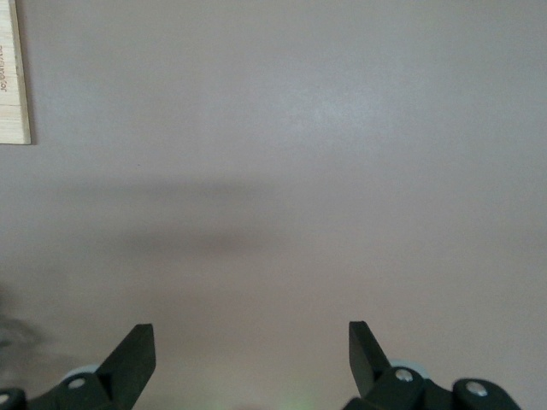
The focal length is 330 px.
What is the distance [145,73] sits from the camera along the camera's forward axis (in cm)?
55.0

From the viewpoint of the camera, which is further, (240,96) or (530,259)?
(530,259)

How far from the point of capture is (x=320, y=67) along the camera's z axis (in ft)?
1.796

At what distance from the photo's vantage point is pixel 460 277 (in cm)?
62.3

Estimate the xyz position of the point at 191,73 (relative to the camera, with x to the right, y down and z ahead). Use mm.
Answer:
(-141, -221, 550)

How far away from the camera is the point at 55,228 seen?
1.985ft

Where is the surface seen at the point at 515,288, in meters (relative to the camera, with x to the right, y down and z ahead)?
(0.460, 0.157, 0.628)

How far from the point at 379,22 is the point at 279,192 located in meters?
0.324

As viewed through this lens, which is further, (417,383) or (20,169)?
(20,169)

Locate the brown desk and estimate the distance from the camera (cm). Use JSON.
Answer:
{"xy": [298, 171], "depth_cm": 58.3}

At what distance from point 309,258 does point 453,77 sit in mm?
397

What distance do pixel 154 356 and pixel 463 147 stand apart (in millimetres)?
596

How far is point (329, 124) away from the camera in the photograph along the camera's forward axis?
22.32 inches

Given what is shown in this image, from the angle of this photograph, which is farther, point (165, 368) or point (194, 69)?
point (165, 368)

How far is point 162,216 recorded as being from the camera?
60.1 cm

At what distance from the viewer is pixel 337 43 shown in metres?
0.540

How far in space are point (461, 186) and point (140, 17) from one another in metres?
0.618

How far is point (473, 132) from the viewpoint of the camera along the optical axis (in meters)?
0.569
